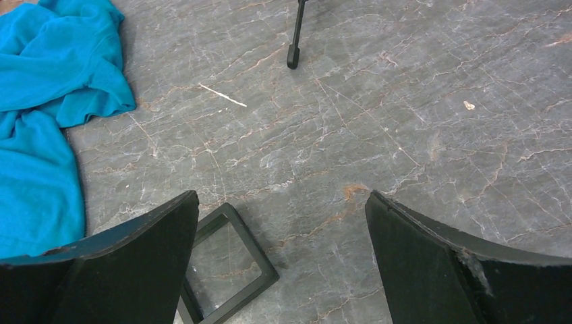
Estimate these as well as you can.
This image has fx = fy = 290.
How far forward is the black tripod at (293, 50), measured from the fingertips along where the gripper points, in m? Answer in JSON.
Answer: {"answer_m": 0.187}
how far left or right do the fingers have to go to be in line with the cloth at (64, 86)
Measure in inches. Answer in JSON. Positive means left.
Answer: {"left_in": 9.8}
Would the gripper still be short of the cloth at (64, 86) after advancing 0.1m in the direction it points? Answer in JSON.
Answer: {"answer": true}
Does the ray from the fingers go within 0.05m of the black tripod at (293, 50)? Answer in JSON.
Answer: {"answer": true}
